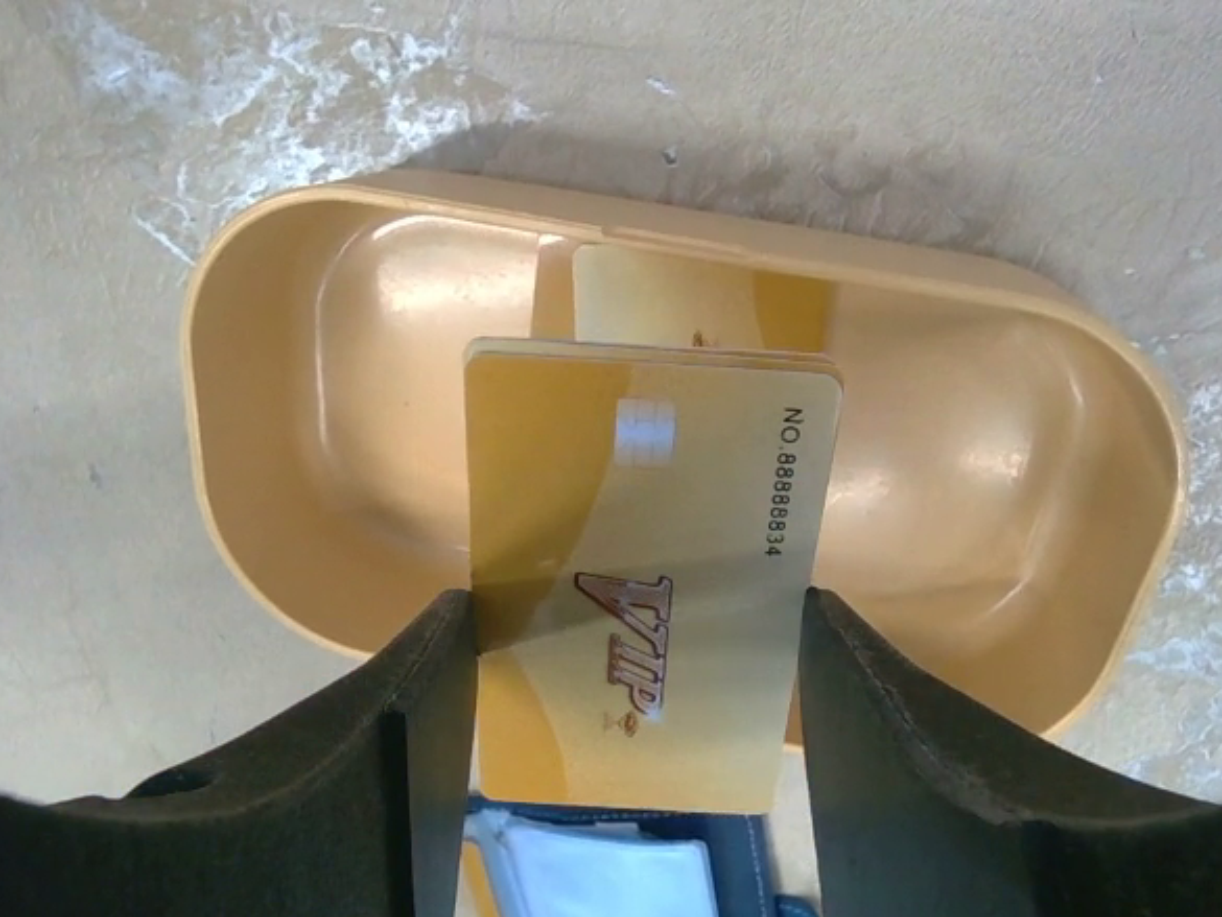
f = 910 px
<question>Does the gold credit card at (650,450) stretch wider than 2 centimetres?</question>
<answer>yes</answer>
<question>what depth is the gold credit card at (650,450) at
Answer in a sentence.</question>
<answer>The depth is 13.3 centimetres.</answer>
